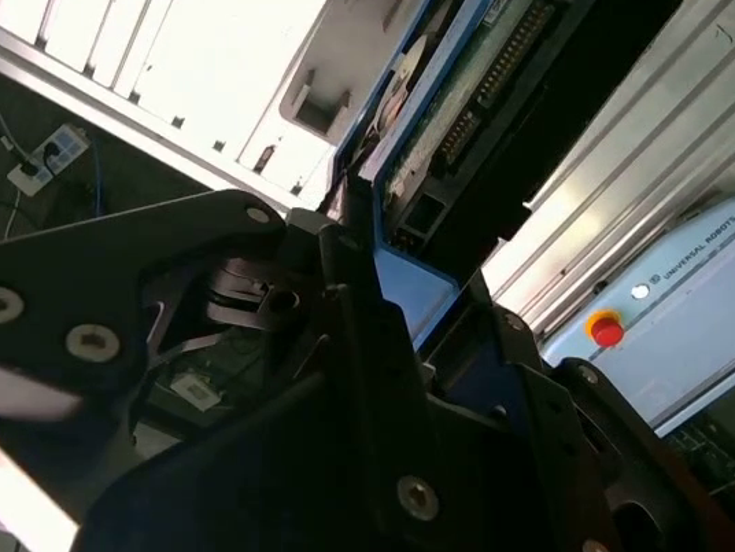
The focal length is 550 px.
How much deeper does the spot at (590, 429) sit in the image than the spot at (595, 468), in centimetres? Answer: Roughly 2.5 cm
